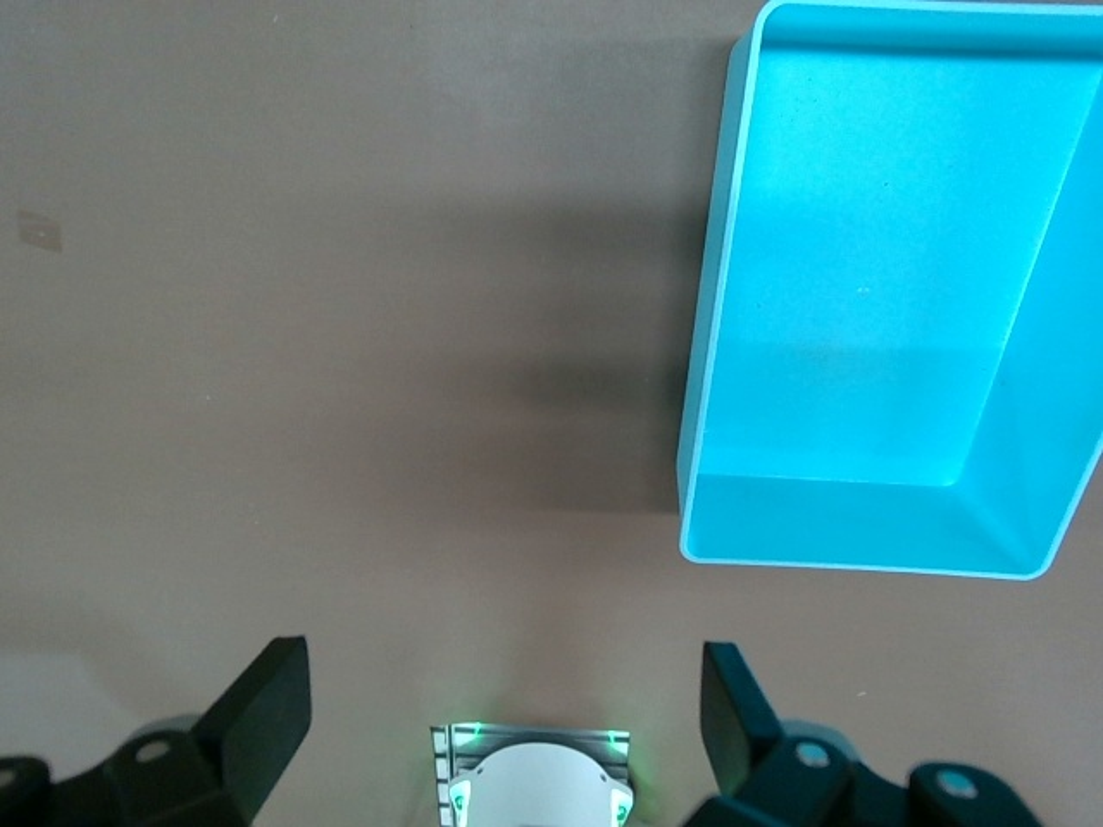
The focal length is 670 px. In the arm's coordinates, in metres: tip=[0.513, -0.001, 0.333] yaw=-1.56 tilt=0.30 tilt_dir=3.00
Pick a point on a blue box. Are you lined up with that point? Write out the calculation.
Blue box: at (709, 345)
Spot straight below the gripper: (556, 310)
Gap right in the image ≈ 0.089 m
Gap up in the image ≈ 0.005 m (as if seen from straight overhead; perspective puts the point's pixel below the landing spot)
Image right, in the arm's axes = (cos(yaw), sin(yaw)) = (cos(-1.56), sin(-1.56)) = (0.011, -1.000)
Image up, in the arm's axes = (-sin(yaw), cos(yaw)) = (1.000, 0.011)
Move = gap right * image right + gap up * image up = 0.089 * (0.011, -1.000) + 0.005 * (1.000, 0.011) = (0.006, -0.089) m
Goal = tip + move = (0.513, -0.001) + (0.006, -0.089) = (0.519, -0.090) m
Length of the move = sqrt(0.006^2 + (-0.089)^2) = 0.089 m
Lined up (within 0.02 m)? 0.089 >= 0.02, so no
